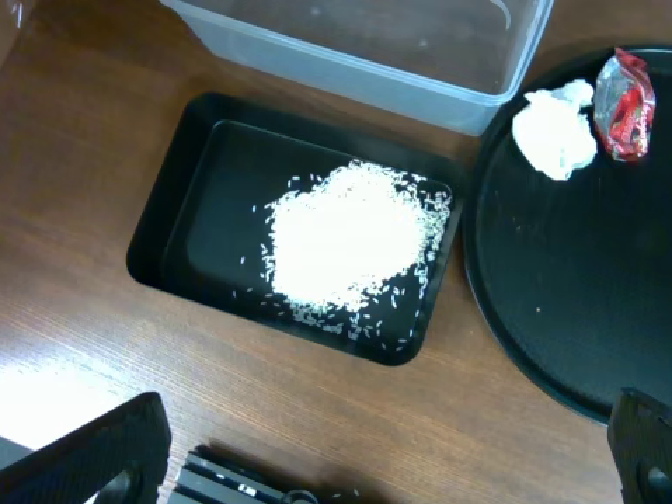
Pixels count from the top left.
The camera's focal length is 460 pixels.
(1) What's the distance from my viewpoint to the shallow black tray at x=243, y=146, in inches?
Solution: It's roughly 17.7 inches from the lens.
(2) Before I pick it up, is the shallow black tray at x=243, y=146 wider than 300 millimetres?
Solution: No.
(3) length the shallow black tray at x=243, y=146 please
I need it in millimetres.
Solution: 274 millimetres.
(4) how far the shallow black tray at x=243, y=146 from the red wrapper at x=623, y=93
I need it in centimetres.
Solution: I'd say 35.8 centimetres.
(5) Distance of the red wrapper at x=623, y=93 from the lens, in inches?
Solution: The depth is 15.9 inches.
